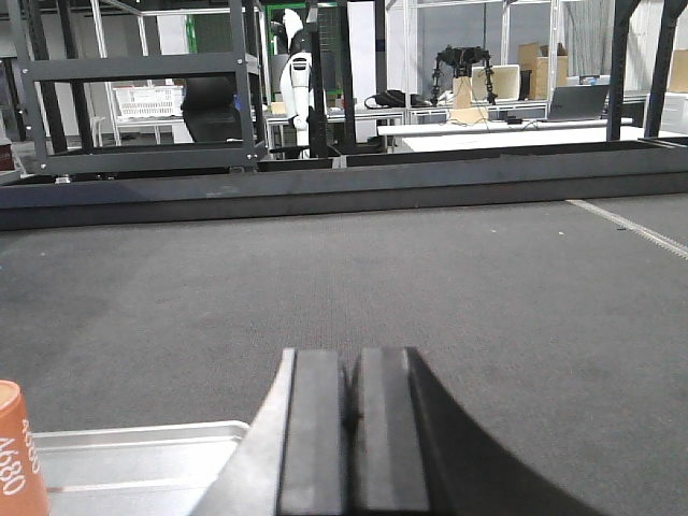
Question: Do you think the tray seen at 141,453 or the belt seen at 377,270 is closer to the camera?
Answer: The closer one is the tray.

Question: From where the camera stands, is the capacitor seen at 18,453 or the spot at 592,185 closer?
Answer: Going with the capacitor seen at 18,453.

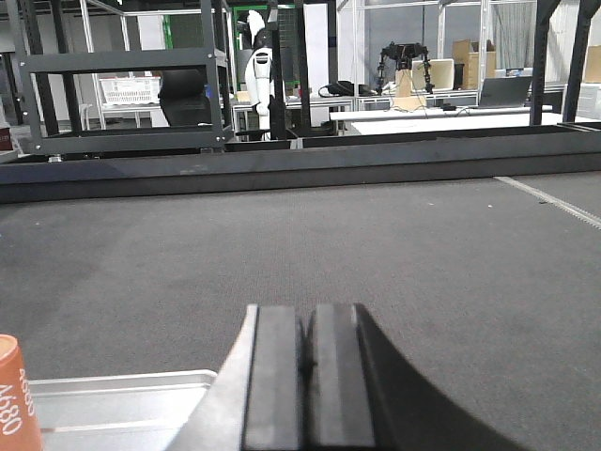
Question: Do you think the orange capacitor seen at 16,396 or the spot at 513,267 is closer to the camera?
Answer: The closer one is the orange capacitor seen at 16,396.

Question: From where the camera stands, is the silver tray seen at 122,403 or the spot at 165,246 closer?
Answer: Going with the silver tray seen at 122,403.

